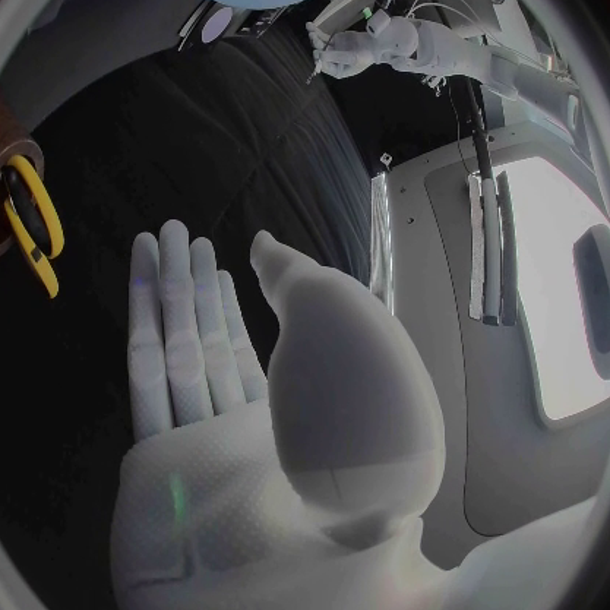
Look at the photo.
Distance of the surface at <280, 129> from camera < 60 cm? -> No.
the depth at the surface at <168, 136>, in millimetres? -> 458
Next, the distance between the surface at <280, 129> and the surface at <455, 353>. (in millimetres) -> 1607
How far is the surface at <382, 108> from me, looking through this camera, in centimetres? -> 191.5
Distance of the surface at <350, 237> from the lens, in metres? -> 1.599
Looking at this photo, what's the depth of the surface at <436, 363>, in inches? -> 47.6
